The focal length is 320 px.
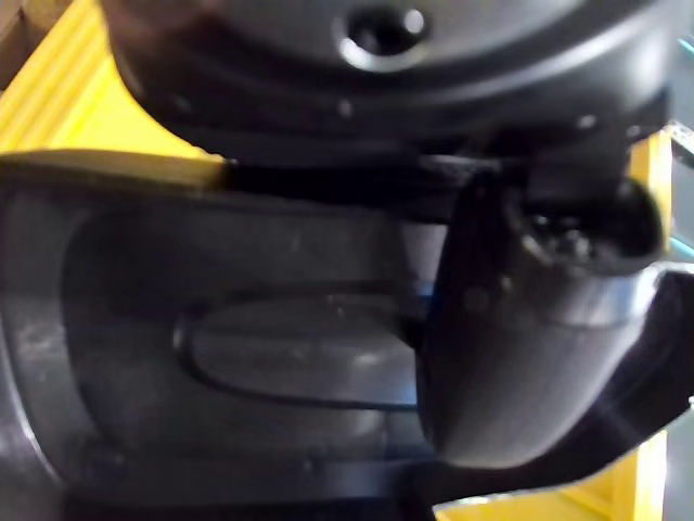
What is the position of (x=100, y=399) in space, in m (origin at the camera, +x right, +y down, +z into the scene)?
(-0.084, 0.039, 0.104)

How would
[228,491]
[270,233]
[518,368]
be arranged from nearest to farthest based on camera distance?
[518,368]
[270,233]
[228,491]

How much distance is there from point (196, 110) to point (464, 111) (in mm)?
40

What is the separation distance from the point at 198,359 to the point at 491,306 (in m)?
0.086

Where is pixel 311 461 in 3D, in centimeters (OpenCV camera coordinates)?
(-1.8, 6.5, 11.6)

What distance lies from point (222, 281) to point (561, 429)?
90 millimetres

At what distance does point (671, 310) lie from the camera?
104 millimetres

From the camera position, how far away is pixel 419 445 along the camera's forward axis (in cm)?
11.6

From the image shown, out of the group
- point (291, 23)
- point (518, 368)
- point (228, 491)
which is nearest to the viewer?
point (291, 23)

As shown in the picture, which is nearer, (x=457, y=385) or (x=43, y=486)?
(x=457, y=385)

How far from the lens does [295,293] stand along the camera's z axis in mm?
93

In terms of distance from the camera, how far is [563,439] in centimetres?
13.2

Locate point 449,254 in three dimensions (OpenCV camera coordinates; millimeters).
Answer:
(18, -5, 68)

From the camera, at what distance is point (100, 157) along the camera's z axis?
0.087 metres

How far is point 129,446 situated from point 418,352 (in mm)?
102

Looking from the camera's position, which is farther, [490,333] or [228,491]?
[228,491]

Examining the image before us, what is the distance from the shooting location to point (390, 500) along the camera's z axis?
120 millimetres

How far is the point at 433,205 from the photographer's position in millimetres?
81

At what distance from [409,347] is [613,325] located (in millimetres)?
57

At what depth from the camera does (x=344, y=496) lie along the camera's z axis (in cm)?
12.1

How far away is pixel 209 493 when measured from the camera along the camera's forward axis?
4.60 inches

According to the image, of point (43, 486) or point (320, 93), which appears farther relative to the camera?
point (43, 486)

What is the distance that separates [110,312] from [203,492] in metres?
0.072
